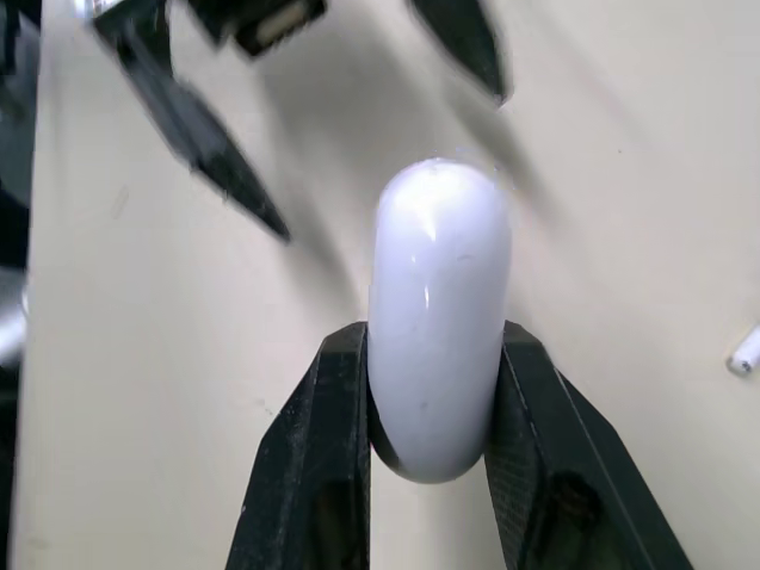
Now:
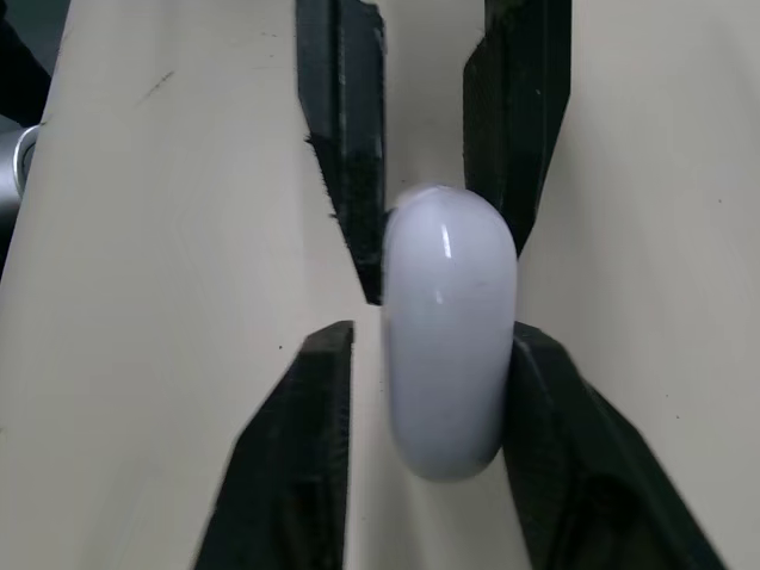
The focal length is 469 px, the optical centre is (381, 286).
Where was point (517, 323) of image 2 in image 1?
on the gripper
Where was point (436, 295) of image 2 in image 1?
moved
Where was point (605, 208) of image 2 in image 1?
[511, 188]
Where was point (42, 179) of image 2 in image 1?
[32, 308]
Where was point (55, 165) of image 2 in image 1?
[40, 292]
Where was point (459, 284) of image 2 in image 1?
moved
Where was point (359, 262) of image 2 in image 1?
moved
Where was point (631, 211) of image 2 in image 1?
[535, 184]
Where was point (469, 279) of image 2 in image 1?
moved
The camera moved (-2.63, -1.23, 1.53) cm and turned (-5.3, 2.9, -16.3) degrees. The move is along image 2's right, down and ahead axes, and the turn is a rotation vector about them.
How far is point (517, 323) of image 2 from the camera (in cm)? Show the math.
Match in image 1: it moves with the camera, so can't triangulate
Depth ≈ 7.8 cm
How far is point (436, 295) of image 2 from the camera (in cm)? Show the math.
Match in image 1: it moved, so can't triangulate
Depth ≈ 7.0 cm
